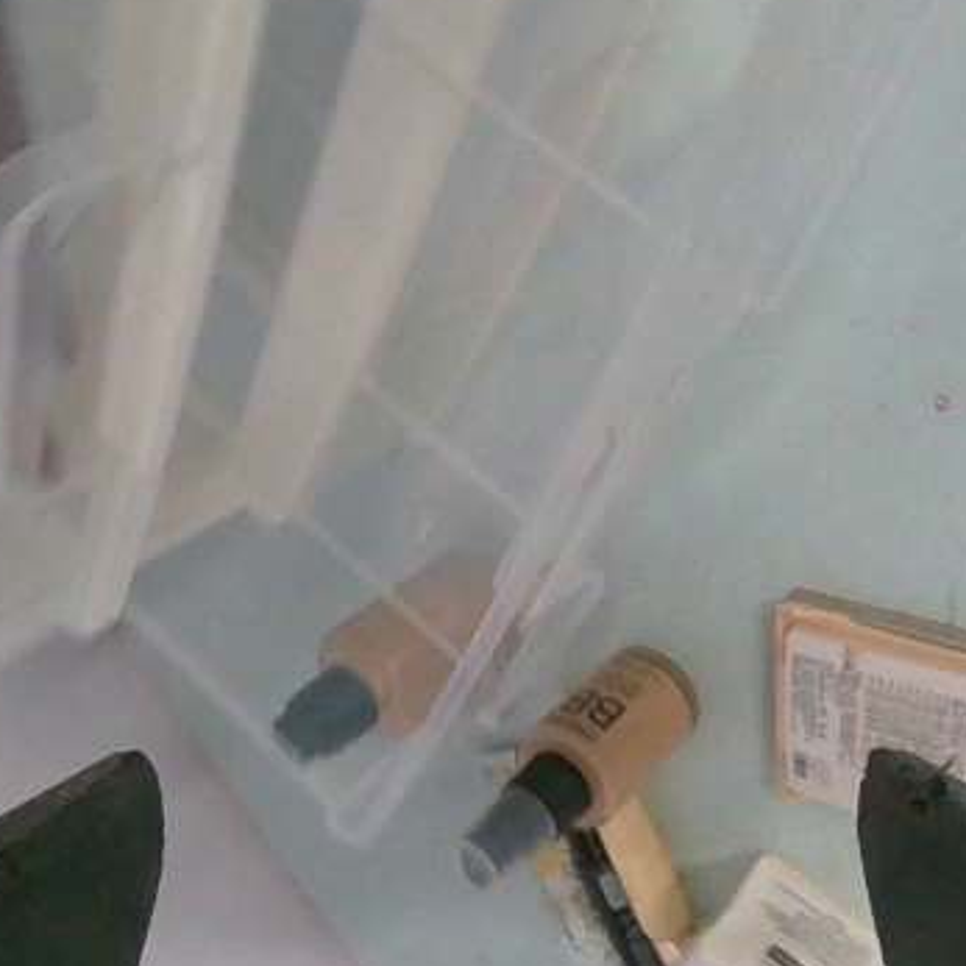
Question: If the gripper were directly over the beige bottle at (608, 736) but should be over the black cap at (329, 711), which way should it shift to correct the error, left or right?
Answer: Left

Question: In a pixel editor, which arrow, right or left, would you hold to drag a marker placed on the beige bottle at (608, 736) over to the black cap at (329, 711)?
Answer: Left

